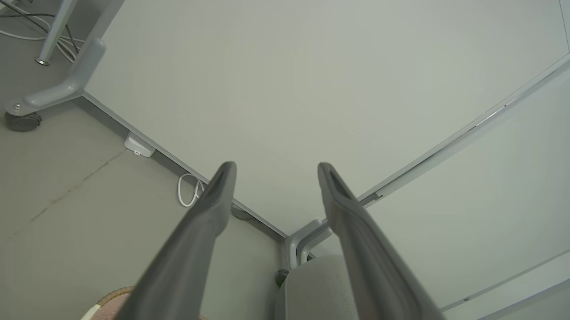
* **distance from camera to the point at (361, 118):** 71.1 cm
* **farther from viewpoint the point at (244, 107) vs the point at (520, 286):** The point at (520, 286)
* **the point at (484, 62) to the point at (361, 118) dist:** 39.7 cm
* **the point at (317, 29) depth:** 58.0 cm
